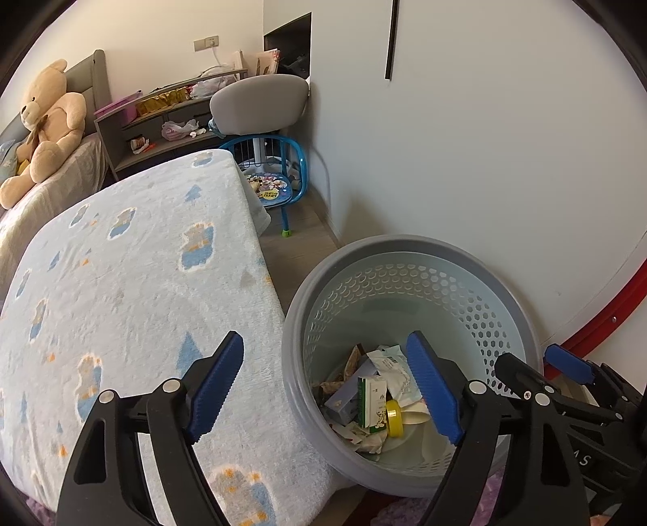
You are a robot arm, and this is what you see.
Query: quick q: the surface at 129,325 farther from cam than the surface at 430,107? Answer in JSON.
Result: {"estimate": false}
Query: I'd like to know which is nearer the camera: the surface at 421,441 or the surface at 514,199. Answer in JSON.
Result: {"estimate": "surface at 514,199"}
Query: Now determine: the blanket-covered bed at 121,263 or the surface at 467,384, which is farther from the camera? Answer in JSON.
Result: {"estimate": "blanket-covered bed at 121,263"}
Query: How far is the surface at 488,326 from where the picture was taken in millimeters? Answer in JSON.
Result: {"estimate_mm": 258}
